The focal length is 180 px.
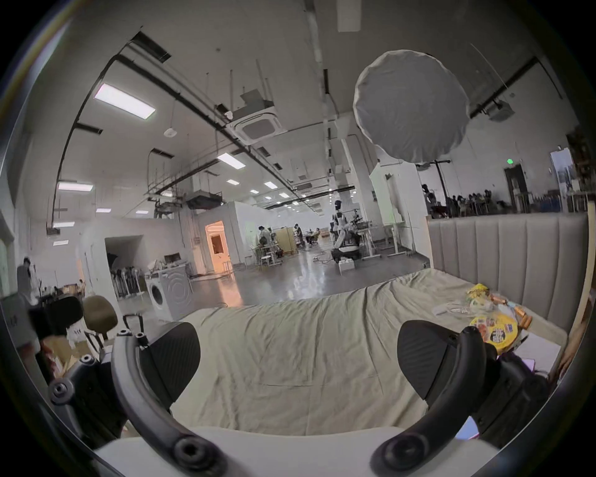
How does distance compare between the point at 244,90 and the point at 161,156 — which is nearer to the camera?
the point at 244,90

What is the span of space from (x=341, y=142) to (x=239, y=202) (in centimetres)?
521.9

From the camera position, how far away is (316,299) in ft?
3.727

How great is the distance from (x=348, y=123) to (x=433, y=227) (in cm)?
414.9

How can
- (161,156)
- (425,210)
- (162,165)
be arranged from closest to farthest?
(425,210) → (161,156) → (162,165)

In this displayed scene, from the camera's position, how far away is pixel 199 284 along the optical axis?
5317mm

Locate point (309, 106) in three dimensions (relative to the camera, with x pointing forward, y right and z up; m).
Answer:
(5.001, 0.395, 4.569)

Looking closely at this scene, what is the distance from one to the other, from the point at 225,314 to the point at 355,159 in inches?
252.19

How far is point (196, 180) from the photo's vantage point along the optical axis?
706.9 centimetres

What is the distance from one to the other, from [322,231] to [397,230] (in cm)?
407.7

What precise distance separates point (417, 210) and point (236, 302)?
11.929 feet

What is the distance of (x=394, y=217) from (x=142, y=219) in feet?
29.243

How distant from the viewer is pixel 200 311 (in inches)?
49.53

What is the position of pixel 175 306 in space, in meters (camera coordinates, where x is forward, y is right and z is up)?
(2.191, -1.917, -1.054)

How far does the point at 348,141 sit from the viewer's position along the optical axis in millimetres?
5842

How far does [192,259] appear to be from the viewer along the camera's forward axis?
7.063m

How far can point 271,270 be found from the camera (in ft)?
18.426

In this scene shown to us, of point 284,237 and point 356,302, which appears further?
point 284,237

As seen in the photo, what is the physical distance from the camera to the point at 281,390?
0.409m

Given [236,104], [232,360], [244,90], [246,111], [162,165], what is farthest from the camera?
[162,165]

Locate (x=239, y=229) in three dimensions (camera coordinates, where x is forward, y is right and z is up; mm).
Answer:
(7271, -2514, 395)

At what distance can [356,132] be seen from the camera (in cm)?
575.5

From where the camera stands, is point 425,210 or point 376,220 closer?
point 425,210
